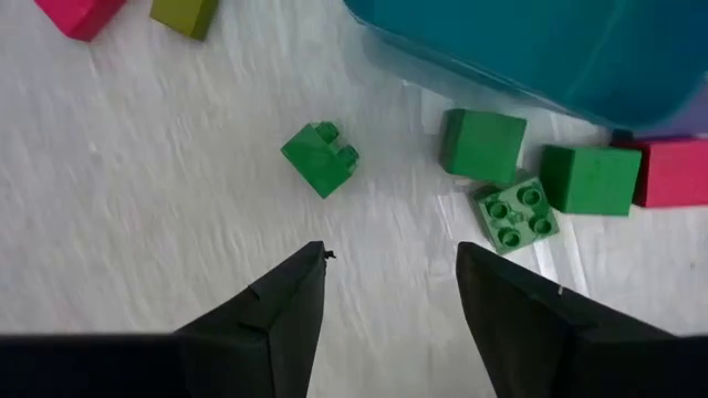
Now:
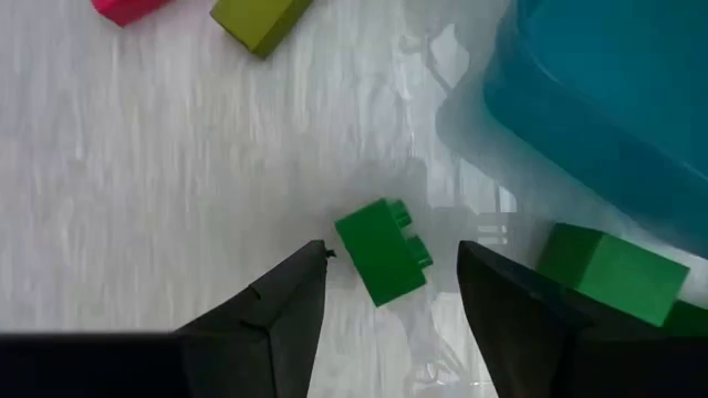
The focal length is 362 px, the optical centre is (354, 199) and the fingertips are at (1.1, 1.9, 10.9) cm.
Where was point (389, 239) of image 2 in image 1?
[321, 151]
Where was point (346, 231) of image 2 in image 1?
[290, 154]
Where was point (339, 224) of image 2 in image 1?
[283, 150]
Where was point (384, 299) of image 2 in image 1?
[327, 192]
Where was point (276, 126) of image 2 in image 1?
[228, 90]
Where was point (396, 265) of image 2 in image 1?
[330, 169]
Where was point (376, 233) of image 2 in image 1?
[312, 151]
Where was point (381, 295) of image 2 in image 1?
[325, 191]
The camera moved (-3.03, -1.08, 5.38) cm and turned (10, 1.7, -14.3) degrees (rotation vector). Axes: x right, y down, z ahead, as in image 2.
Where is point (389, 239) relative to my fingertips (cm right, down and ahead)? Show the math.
Same point in image 1: (321, 151)
Lens distortion: small
With the camera's turn undone = (321, 151) rotated by (-10, -1.7, 14.3) degrees = (316, 206)
Shift in x = 316 - 389 = -73 px
Pixels from centre = 316 - 354 = -38 px
Depth = (focal length * move right - pixels from centre * move ahead) / shift = (362 * (-3.03) - (-38) * 5.38) / (-73) = (-1096.86 - (-204.44)) / (-73) = -892.42 / (-73) = 12.2 cm
Right of the camera = (x - centre x) * depth / focal length = (389 - 354) * 12.2 / 362 = 1.2 cm
Down from the camera = (y - centre y) * depth / focal length = (239 - 199) * 12.2 / 362 = 1.3 cm
From the fingertips = (right, down, depth) - fingertips = (1.2, 1.3, 12.2) - (1.1, 1.9, 10.9) = (0.1, -0.6, 1.3) cm
Between the fingers? maybe
